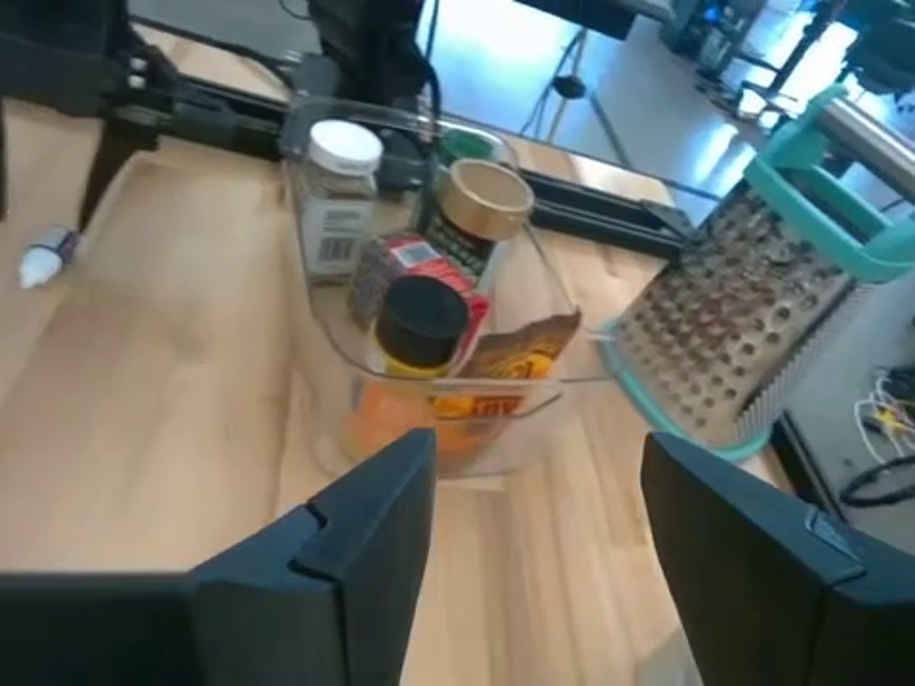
How far must you still advance to be level with the teal-handled metal grater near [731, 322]?
Answer:
Around 12.4 inches
Test item: indicate whether the teal-handled metal grater is located left or right of the gripper.
Answer:
Right
